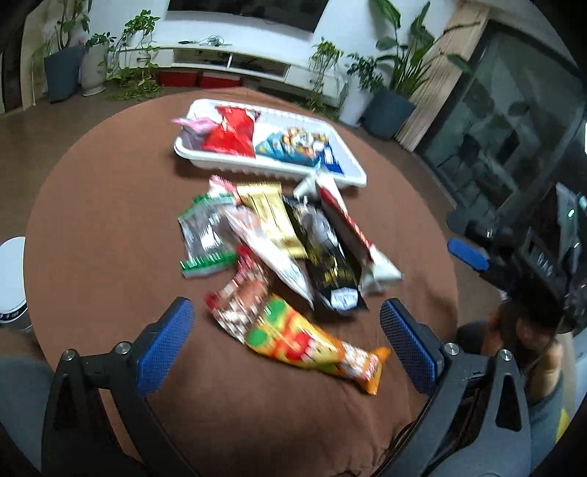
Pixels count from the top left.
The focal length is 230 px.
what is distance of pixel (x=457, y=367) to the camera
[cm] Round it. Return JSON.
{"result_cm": 5}

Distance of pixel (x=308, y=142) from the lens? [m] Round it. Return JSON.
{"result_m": 0.33}

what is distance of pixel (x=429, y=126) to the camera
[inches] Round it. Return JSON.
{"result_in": 85}

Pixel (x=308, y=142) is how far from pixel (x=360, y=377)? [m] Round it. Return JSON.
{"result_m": 0.31}

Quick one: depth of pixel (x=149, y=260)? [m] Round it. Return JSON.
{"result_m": 0.18}

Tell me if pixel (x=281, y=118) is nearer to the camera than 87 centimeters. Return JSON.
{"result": true}

